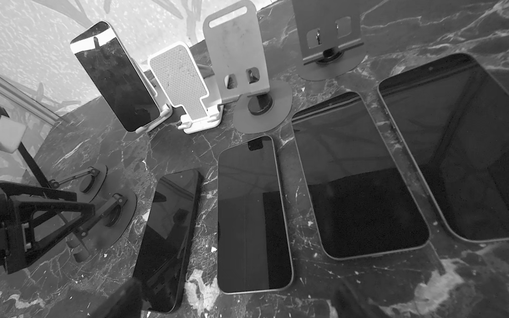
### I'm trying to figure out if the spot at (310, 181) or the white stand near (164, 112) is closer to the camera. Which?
The spot at (310, 181).

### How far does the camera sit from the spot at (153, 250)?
About 23.7 centimetres.

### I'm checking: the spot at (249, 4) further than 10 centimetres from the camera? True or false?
True.

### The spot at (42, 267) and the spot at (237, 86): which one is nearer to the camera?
The spot at (237, 86).

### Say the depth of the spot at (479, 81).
About 19.2 centimetres.

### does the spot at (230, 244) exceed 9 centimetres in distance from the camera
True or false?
True.

